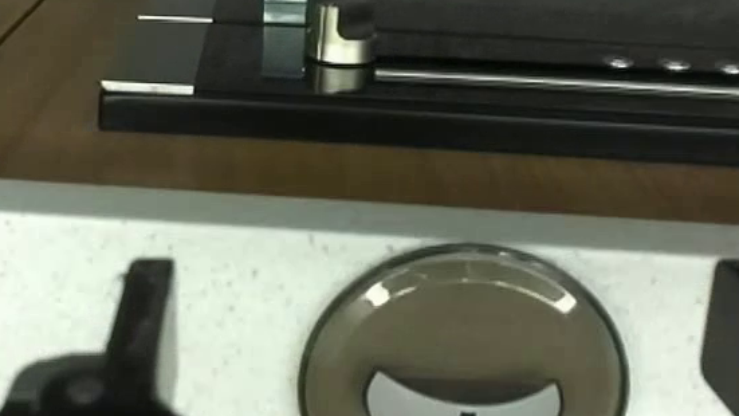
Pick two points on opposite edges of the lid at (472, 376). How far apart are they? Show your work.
Actual size ≈ 11.1 cm
Opposite edges: (299, 389), (625, 365)
Size in the image = sqrt((625 - 299)^2 + (389 - 365)^2) = 327 px
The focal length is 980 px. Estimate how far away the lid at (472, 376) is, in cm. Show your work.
Depth = focal length * actual size / size in the image = 980 * 11.1 / 327 = 33.3 cm
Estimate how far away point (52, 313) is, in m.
0.344
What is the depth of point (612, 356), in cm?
33.1
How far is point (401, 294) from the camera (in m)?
0.327
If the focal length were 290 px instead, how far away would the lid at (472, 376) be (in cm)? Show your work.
Depth = focal length * actual size / size in the image = 290 * 11.1 / 327 = 9.8 cm
